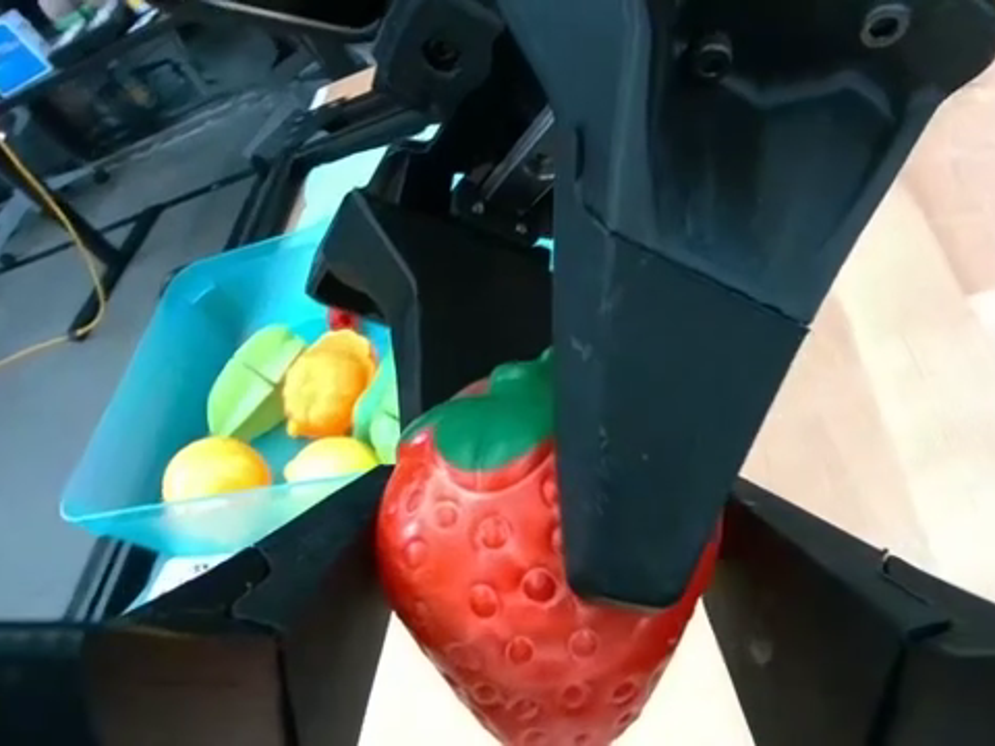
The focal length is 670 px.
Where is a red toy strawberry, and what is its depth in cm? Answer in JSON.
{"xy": [550, 662], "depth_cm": 7.8}
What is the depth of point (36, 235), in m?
3.348
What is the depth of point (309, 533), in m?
0.079
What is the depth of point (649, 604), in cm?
7.0
